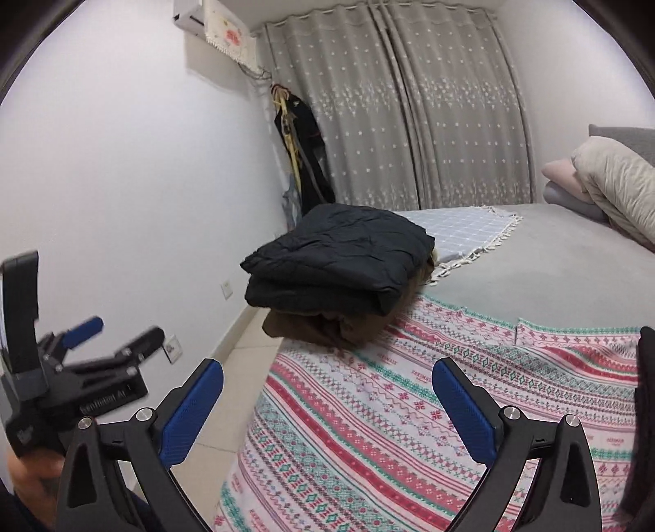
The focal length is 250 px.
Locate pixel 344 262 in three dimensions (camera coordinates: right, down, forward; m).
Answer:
(0.021, -0.032, 0.334)

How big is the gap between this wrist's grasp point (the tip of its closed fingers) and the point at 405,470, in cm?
19.8

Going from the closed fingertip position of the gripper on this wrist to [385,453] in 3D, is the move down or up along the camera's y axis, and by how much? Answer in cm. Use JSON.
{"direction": "down", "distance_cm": 15.4}

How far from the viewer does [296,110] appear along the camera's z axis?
6.061ft

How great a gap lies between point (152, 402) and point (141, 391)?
83.4 cm

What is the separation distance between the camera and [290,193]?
2.18m

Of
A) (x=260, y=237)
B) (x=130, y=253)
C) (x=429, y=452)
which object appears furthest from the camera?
(x=260, y=237)

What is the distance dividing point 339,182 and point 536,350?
7.287ft

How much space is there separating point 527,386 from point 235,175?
173.7 centimetres

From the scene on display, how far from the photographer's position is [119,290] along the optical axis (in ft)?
2.04

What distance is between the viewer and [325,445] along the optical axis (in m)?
0.26

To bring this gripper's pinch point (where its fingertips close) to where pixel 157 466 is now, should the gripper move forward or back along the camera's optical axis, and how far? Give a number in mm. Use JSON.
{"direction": "back", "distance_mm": 89}

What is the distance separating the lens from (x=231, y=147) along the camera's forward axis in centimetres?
139.8

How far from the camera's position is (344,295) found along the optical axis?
0.33 metres

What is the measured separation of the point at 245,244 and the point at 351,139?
142.4 cm

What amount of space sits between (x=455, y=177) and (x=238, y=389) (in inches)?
100.05

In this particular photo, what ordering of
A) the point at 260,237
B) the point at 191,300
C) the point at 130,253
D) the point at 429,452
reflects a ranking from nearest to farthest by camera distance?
the point at 429,452, the point at 130,253, the point at 191,300, the point at 260,237

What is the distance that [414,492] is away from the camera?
0.589 feet

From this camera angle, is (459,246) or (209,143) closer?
(459,246)

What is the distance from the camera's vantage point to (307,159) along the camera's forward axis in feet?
6.57

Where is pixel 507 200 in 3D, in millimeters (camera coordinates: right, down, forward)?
(2000, -957, 2147)

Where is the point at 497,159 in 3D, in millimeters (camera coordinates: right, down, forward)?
(1820, -1364, 1978)

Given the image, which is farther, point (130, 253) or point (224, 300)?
point (224, 300)

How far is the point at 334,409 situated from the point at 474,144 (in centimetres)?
275.4

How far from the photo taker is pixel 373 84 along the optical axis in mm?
1773

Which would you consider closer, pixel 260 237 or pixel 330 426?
pixel 330 426

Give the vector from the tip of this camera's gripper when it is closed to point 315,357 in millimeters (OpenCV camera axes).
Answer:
(-23, 76, 254)
